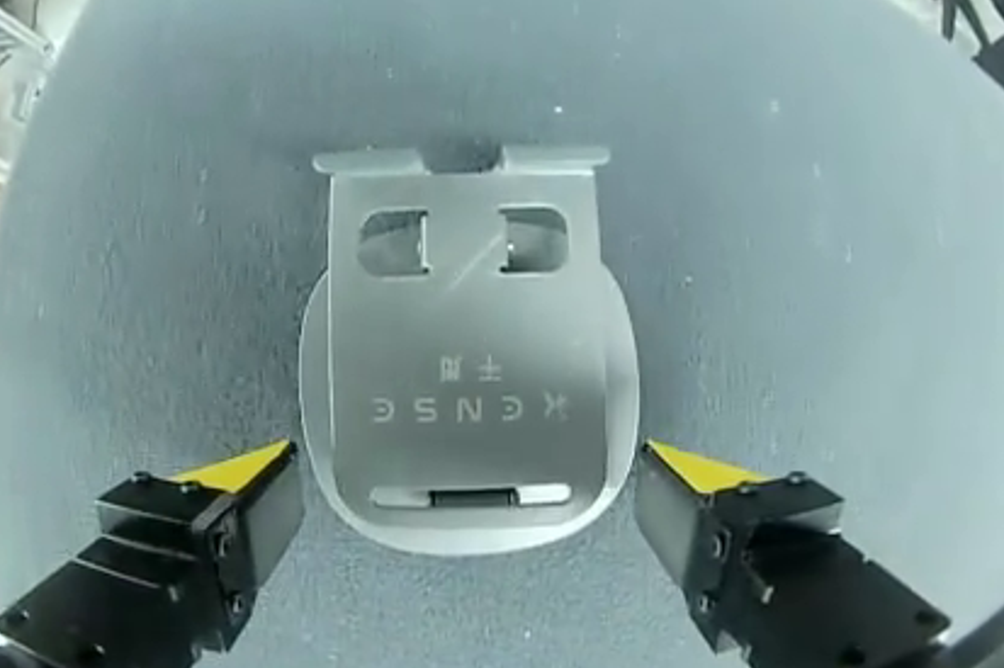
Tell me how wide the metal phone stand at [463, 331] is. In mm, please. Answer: Approximately 85 mm
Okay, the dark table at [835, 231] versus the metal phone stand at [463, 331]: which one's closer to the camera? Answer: The metal phone stand
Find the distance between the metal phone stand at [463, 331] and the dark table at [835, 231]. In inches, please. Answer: Approximately 4.7 in
